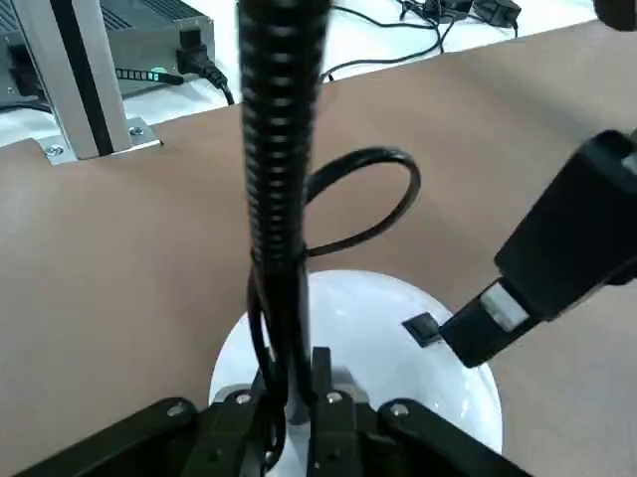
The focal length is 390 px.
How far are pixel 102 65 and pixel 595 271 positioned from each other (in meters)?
0.277

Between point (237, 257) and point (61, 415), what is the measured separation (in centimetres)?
11.8

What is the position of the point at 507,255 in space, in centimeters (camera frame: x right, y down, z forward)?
(6.1, 0.4, 12.6)

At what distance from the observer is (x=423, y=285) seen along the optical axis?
25.3cm

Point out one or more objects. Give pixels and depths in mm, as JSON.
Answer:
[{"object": "metal post", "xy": [70, 79], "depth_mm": 236}, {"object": "black gooseneck", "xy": [279, 149], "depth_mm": 58}]

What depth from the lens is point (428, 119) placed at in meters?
0.408

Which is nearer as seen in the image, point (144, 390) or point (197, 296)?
point (144, 390)

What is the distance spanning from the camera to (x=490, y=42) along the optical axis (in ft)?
2.046

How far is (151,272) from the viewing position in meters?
0.226

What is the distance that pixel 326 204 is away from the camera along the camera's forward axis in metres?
0.292

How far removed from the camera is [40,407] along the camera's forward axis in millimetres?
170

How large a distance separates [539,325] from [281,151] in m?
0.248

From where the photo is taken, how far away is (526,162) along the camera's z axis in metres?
0.381

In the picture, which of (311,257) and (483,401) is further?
(311,257)

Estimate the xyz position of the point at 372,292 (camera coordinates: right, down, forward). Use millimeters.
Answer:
(30, 27, 218)

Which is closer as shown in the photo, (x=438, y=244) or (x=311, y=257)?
(x=311, y=257)

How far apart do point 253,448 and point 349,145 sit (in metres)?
0.292

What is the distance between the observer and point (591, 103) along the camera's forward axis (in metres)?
0.509
